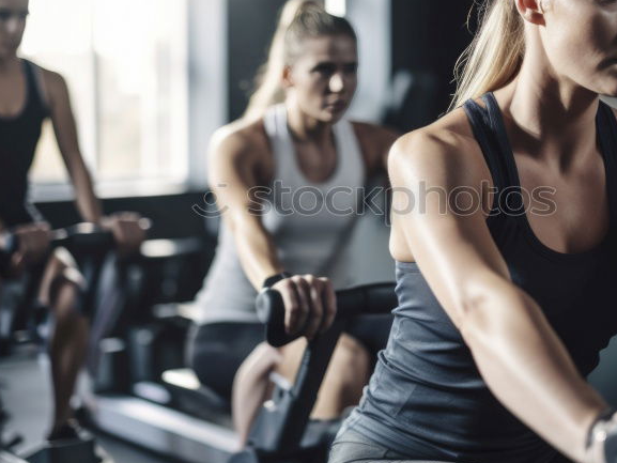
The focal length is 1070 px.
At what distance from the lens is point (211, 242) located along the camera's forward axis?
5.38m

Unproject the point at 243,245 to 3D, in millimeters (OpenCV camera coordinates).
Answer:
(-133, 28, 2203)

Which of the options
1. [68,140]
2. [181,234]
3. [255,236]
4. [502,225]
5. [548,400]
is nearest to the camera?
[548,400]

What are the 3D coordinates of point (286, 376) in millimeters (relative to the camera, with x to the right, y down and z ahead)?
(-48, 316, 2339)

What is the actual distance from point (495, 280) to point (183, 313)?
280 cm

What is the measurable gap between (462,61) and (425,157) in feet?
1.42

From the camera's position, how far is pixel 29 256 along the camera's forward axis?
2669 millimetres

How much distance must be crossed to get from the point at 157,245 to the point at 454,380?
135 inches

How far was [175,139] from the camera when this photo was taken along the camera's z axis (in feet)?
19.5

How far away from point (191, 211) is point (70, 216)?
0.70 metres

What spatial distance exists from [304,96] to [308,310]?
0.89 m

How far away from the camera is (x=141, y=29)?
5794 mm

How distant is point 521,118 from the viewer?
1.23 meters

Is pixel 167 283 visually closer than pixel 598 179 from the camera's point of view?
No

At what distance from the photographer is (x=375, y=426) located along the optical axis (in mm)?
1238

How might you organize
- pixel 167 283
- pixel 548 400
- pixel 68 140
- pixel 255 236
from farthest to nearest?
pixel 167 283
pixel 68 140
pixel 255 236
pixel 548 400

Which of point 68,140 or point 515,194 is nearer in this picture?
point 515,194

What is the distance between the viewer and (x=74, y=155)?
311 centimetres

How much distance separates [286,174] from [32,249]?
0.68m

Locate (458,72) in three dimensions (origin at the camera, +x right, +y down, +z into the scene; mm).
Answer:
(225, -240, 1592)

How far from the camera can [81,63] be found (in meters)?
5.58

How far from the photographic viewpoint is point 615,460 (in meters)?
0.77

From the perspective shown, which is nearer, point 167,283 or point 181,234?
point 167,283
